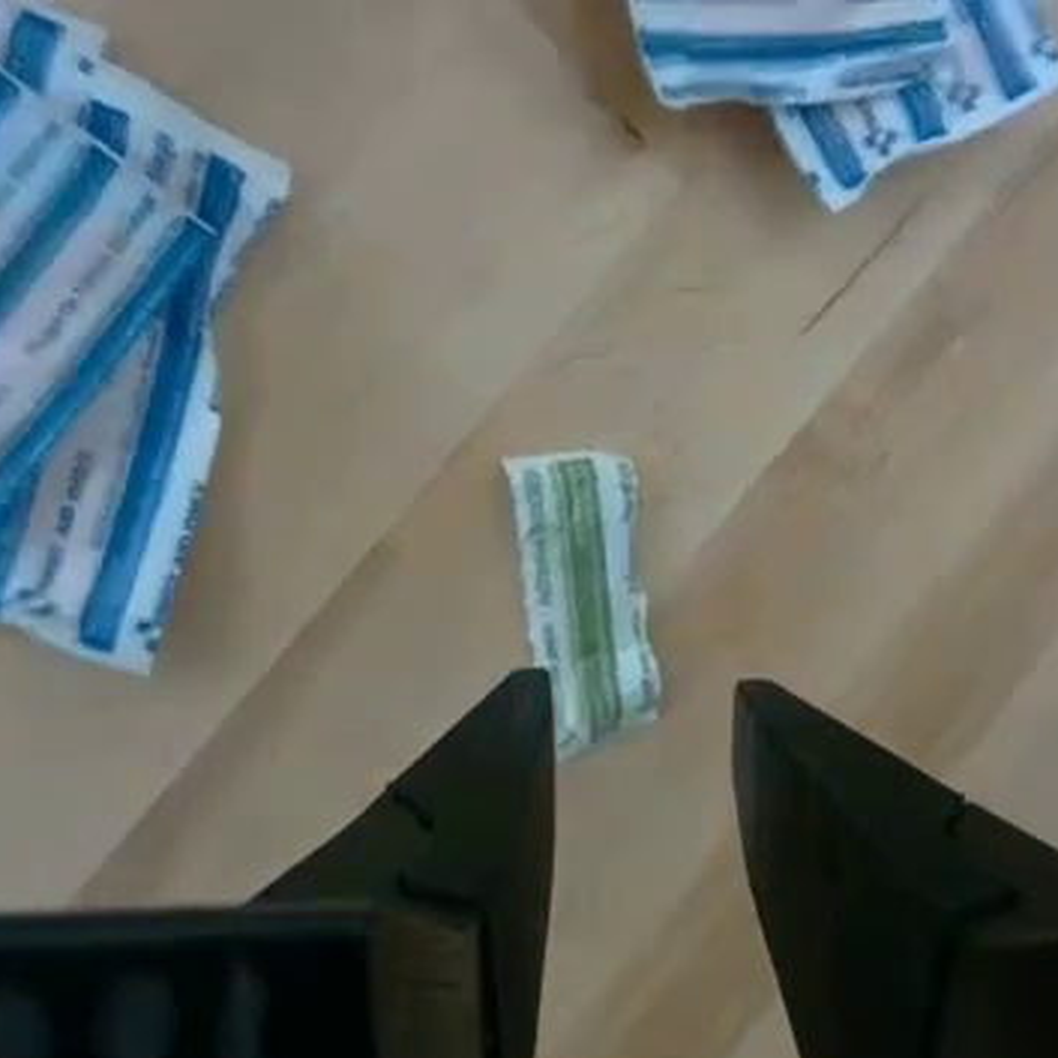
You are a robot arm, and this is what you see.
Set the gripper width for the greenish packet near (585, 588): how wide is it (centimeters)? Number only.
2.2

